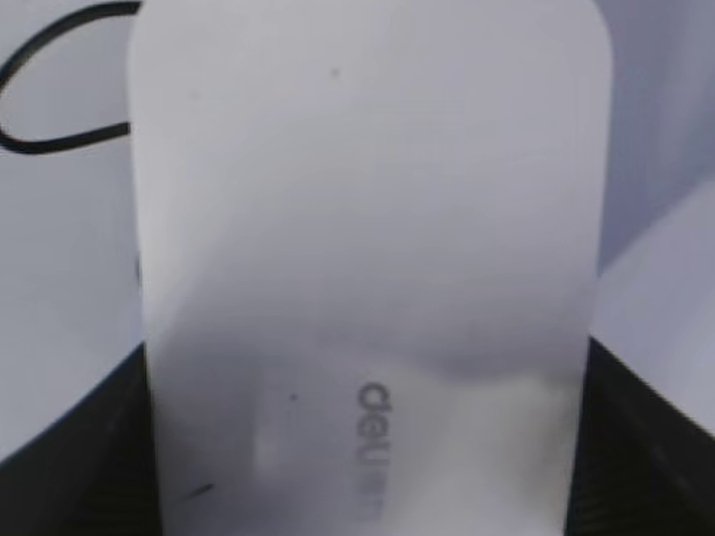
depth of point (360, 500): 10.4 cm
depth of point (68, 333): 14.5 cm
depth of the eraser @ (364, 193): 9.1 cm
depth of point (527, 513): 10.7 cm
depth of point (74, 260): 13.8 cm
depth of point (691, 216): 13.7 cm
